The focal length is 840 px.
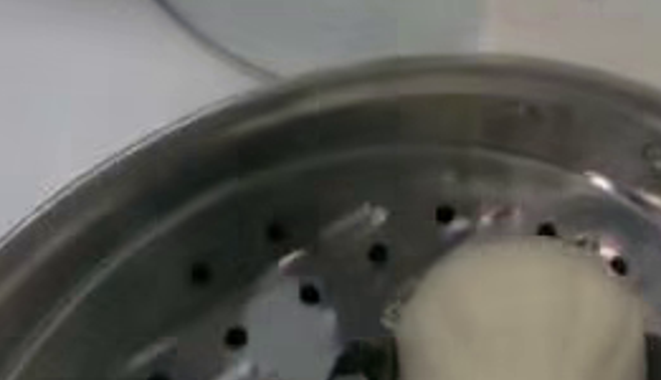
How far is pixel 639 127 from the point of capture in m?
0.22

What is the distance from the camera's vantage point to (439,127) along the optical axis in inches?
9.94

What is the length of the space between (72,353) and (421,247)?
10.6 cm

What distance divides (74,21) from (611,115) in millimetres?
294

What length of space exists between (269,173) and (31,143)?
195 mm

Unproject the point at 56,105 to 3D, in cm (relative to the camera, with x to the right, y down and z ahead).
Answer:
(-12.5, -4.0, 41.9)

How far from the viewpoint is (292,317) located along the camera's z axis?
26.4cm

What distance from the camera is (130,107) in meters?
0.42

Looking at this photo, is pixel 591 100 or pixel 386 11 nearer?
pixel 591 100

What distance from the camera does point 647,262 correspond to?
26.6 cm

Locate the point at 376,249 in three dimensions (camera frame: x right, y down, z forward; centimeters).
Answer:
(1.6, 1.9, 27.0)

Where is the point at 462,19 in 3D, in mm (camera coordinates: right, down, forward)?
(71, -91, 438)

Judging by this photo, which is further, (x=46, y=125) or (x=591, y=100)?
(x=46, y=125)

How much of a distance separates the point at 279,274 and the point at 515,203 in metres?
0.08

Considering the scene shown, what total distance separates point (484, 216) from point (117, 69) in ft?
0.74

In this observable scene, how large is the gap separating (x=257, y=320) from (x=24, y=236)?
0.09 metres

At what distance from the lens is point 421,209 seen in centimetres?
27.1

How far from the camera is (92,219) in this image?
0.22m

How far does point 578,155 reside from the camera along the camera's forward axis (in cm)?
25.1

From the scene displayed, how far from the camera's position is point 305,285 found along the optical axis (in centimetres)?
26.8
